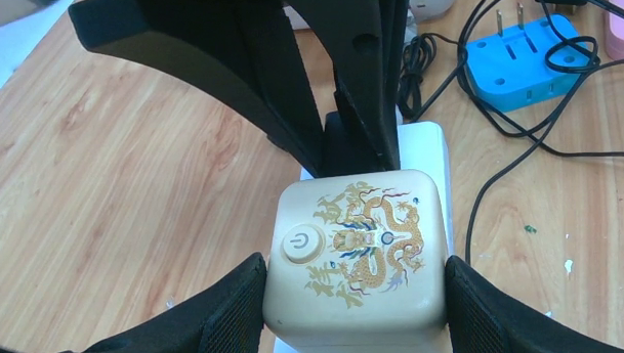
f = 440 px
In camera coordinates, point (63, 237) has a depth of 0.341 metres.
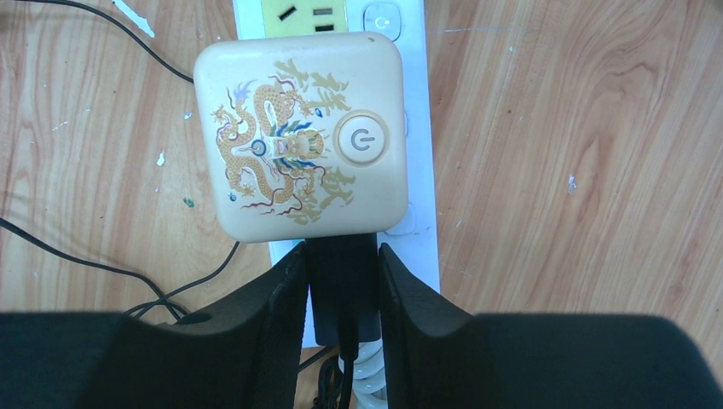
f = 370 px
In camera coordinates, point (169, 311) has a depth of 0.200 metres.
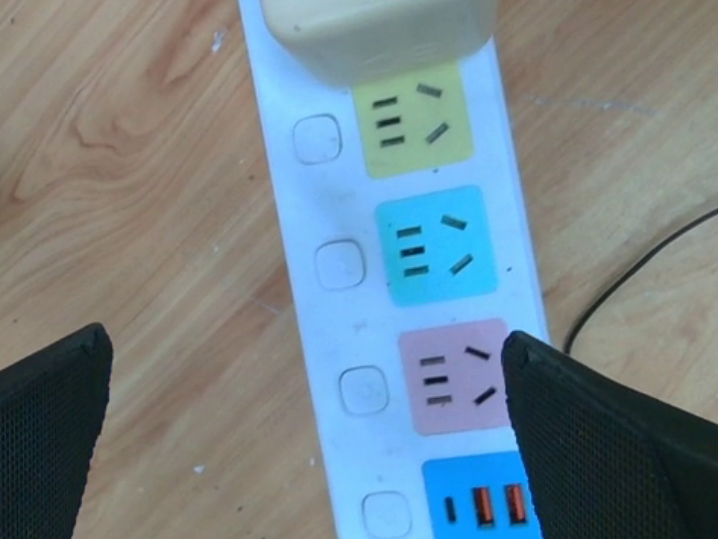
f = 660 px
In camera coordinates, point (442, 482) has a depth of 0.214 metres.
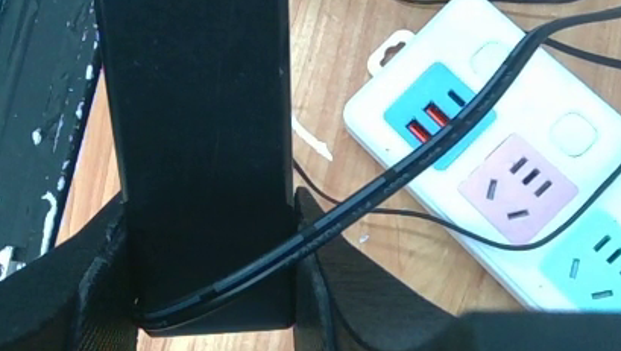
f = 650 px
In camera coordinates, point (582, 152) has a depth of 0.267 metres.
